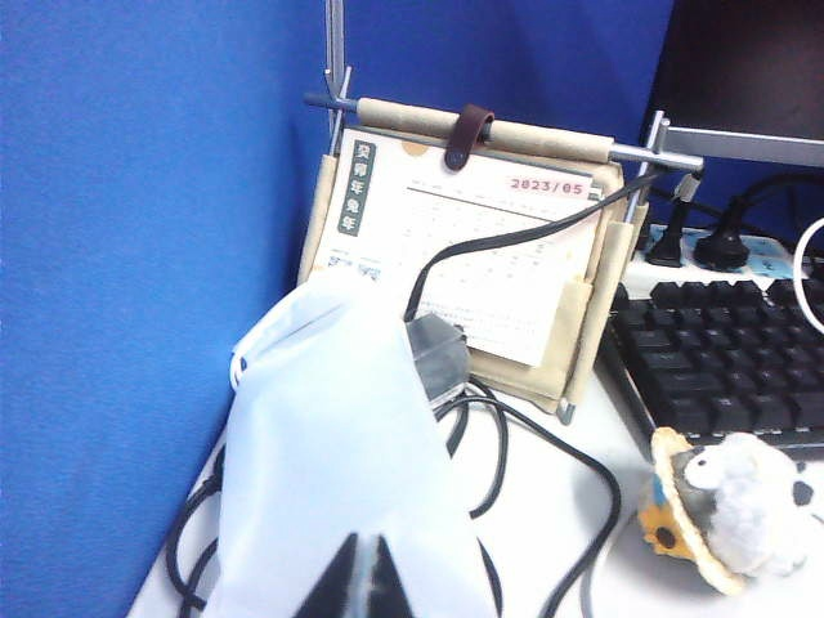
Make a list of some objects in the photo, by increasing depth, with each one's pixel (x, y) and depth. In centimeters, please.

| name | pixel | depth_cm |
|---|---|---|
| cow plush toy | [738, 507] | 23.6 |
| white drawstring bag | [332, 434] | 26.1 |
| black cable | [493, 578] | 26.2 |
| white cable | [594, 573] | 26.6 |
| black cable | [211, 484] | 29.2 |
| black cable | [493, 492] | 30.2 |
| black cable | [455, 438] | 33.2 |
| black keyboard | [704, 362] | 34.9 |
| computer monitor | [735, 79] | 35.3 |
| white cable | [800, 251] | 35.7 |
| desk calendar | [395, 204] | 36.7 |
| black cable | [756, 192] | 43.9 |
| black power plug | [722, 250] | 44.6 |
| black power plug | [666, 251] | 45.5 |
| white power strip | [767, 262] | 47.8 |

